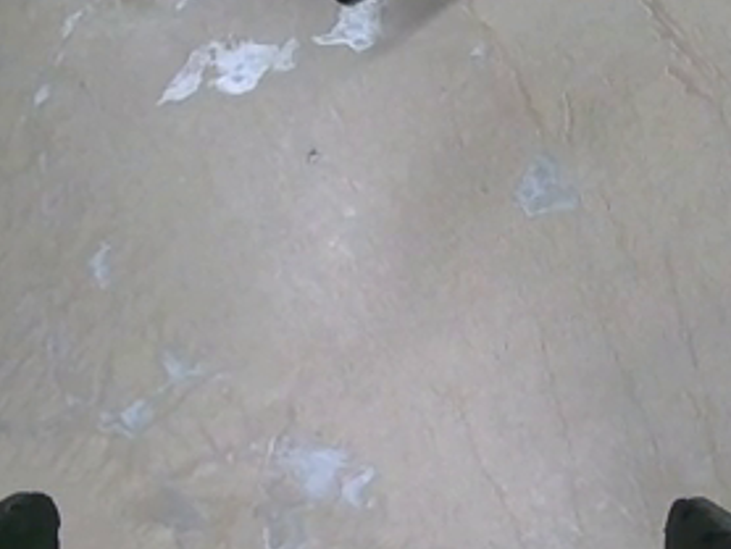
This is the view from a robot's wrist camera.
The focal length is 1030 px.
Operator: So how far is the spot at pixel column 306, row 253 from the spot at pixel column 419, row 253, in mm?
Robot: 33 millimetres
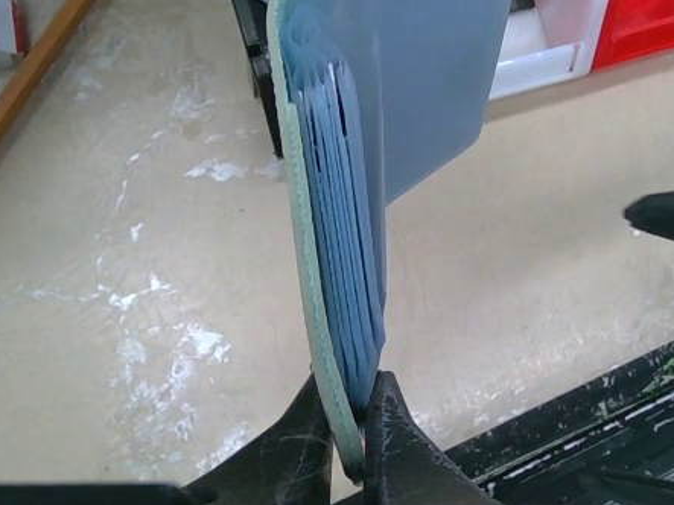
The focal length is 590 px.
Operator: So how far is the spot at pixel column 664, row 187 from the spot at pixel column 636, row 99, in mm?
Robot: 76 millimetres
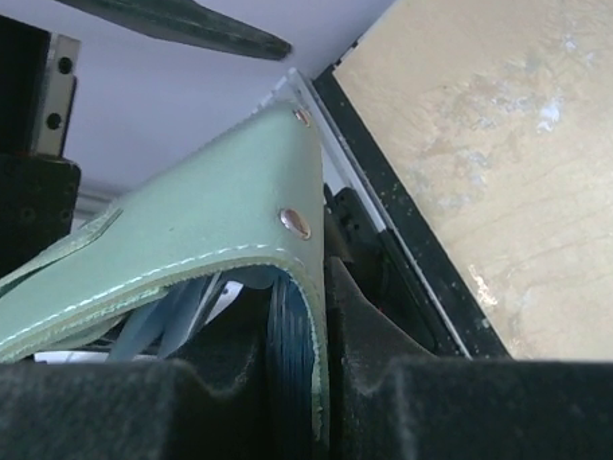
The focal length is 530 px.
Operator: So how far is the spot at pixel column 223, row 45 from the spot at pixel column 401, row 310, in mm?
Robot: 409 millimetres
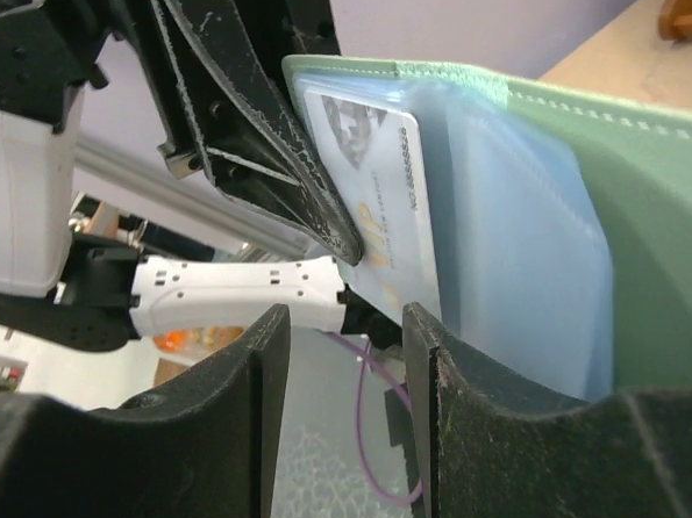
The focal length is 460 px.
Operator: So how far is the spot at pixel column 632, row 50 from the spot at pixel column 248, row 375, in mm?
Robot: 561 millimetres
